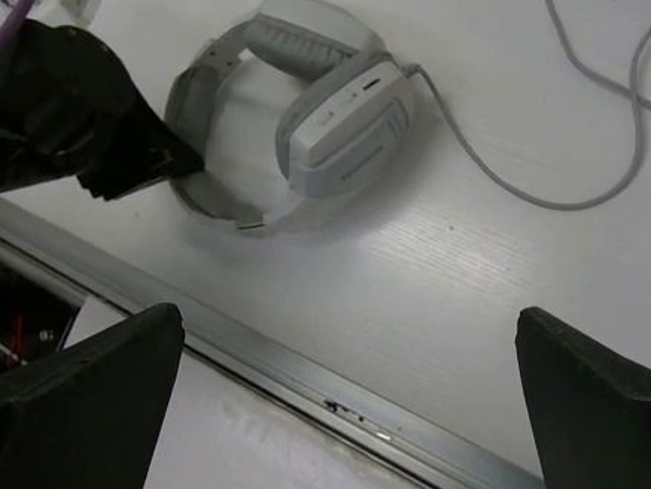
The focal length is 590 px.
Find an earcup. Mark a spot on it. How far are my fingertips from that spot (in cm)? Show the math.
Where the fingertips would meet: pixel (346, 317), depth ≈ 14.9 cm
Earcup: pixel (301, 52), depth ≈ 42.5 cm
Ahead = object depth − fingertip depth = 42.5 − 14.9 = 27.6 cm
Right of the fingertips ≈ -4.3 cm
Down from the fingertips ≈ -15.6 cm
Total distance = √(ahead² + right² + down²) = √(27.6² + (-4.3)² + (-15.6)²) = 32.0 cm
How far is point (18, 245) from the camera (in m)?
0.60
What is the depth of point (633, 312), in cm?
38.4
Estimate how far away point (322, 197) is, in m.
0.42
